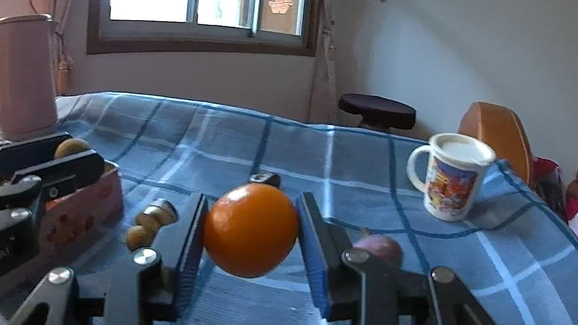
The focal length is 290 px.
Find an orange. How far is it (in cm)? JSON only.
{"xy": [251, 229], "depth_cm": 9.9}
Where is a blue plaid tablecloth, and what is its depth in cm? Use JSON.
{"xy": [473, 282], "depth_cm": 19.6}
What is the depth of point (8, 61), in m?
0.384
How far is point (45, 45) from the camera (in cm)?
43.6
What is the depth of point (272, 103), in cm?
220.9
